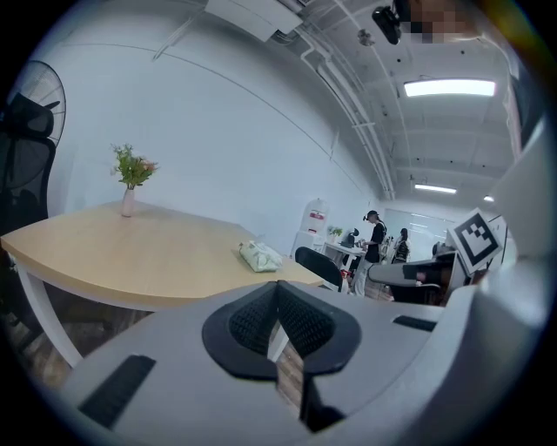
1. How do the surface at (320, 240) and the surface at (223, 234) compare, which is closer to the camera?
surface at (223, 234)
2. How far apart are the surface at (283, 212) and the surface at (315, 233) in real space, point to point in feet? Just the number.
1.7
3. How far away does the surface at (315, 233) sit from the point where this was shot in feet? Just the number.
5.5
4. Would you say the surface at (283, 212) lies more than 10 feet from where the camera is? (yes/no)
No.
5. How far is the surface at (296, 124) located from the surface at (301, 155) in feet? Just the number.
1.4
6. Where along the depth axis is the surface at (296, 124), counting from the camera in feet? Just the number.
4.7
